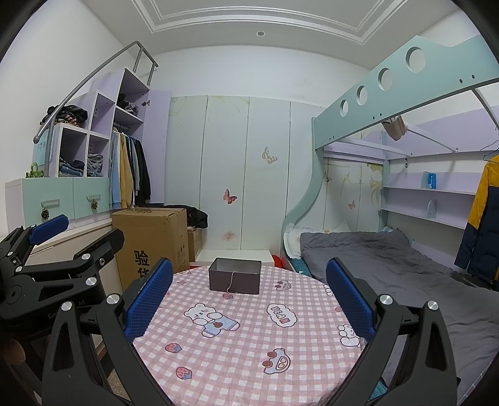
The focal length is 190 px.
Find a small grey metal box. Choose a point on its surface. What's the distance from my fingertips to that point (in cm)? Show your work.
Where the fingertips would meet: at (249, 257), depth ≈ 12.9 cm
Small grey metal box: at (233, 275), depth ≈ 49.4 cm
Ahead = object depth − fingertip depth = 49.4 − 12.9 = 36.5 cm
Right of the fingertips ≈ -4.1 cm
Down from the fingertips ≈ 15.6 cm
Straight-line distance = √(ahead² + right² + down²) = √(36.5² + (-4.1)² + 15.6²) = 39.9 cm
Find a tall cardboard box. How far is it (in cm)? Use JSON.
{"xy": [155, 233], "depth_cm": 100.9}
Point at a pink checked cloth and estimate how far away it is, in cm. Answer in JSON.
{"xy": [284, 344], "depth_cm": 29.8}
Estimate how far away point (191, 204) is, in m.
1.718
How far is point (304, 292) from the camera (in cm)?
49.8
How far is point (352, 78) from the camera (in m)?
1.672
